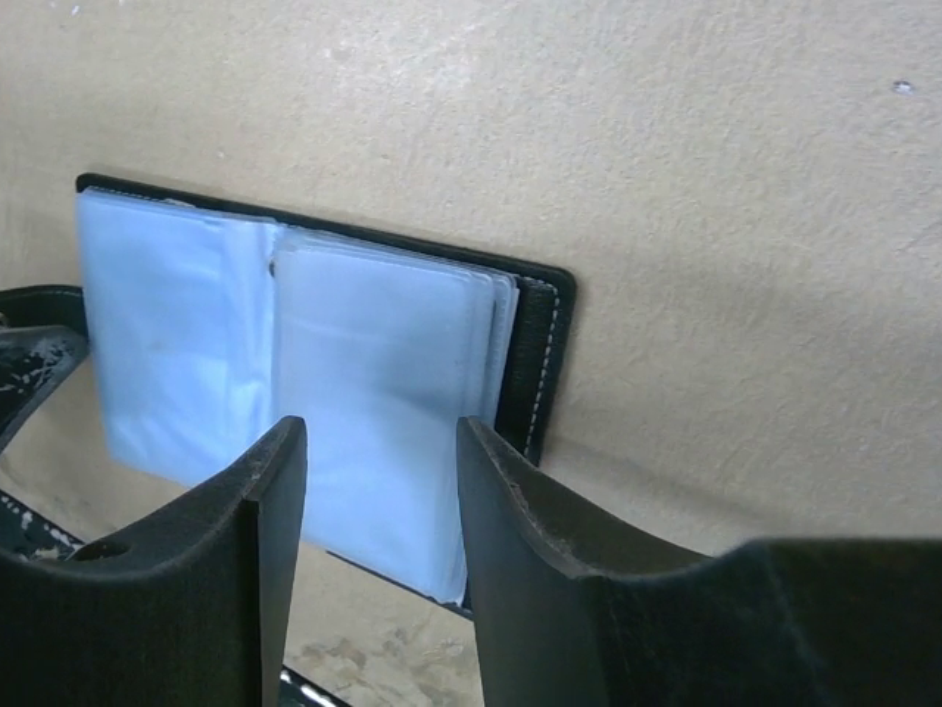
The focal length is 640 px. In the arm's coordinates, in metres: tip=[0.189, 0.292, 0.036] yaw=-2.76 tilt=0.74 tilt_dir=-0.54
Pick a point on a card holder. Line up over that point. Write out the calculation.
Card holder: pixel (273, 315)
Going straight down, the gripper lands at: (418, 401)
Error right in the image ~ -0.044 m
Error up in the image ~ 0.019 m
Image right, in the arm's axes = (cos(yaw), sin(yaw)) = (cos(-2.76), sin(-2.76)) = (-0.928, -0.372)
Image up, in the arm's axes = (-sin(yaw), cos(yaw)) = (0.372, -0.928)
Move = error right * image right + error up * image up = -0.044 * (-0.928, -0.372) + 0.019 * (0.372, -0.928) = (0.048, -0.001) m
Goal = tip + move = (0.189, 0.292) + (0.048, -0.001) = (0.237, 0.291) m
Length of the move = sqrt(0.048**2 + (-0.001)**2) = 0.048 m
Lined up before the move (within 0.02 m)? 0.048 >= 0.02, so no
